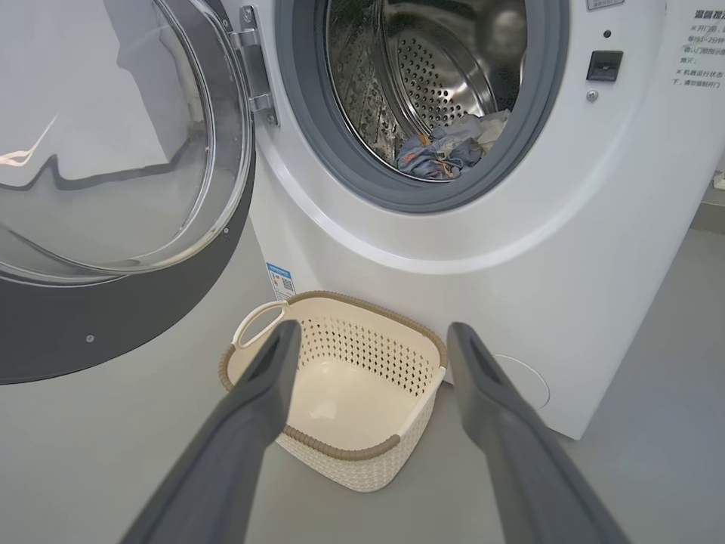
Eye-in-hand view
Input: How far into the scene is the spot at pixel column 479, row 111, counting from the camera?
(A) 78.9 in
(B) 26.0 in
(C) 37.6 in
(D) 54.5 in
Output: (B) 26.0 in
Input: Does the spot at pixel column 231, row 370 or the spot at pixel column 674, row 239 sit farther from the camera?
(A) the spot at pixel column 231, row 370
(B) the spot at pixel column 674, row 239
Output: (A) the spot at pixel column 231, row 370
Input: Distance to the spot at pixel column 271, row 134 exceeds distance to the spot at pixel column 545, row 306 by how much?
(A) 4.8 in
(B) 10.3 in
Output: (A) 4.8 in
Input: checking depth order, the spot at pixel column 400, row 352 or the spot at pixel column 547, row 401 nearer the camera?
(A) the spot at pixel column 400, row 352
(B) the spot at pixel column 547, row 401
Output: (B) the spot at pixel column 547, row 401
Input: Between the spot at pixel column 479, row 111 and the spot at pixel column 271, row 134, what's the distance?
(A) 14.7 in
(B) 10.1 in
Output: (A) 14.7 in
